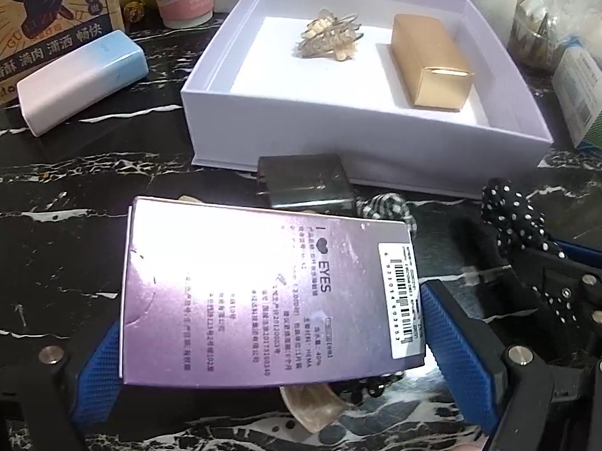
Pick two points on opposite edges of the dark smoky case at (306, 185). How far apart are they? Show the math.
True size ≈ 4.4 cm
Opposite edges: (264, 185), (351, 185)
Apparent size = 351 - 264 = 87 px
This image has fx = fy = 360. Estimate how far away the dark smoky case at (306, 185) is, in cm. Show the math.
Depth = focal length * true size / apparent size = 360 * 4.4 / 87 = 18.2 cm
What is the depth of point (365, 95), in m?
0.274
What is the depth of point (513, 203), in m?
0.162
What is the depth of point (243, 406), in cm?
14.0
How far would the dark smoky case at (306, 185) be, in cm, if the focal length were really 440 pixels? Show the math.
Depth = focal length * true size / apparent size = 440 * 4.4 / 87 = 22.3 cm
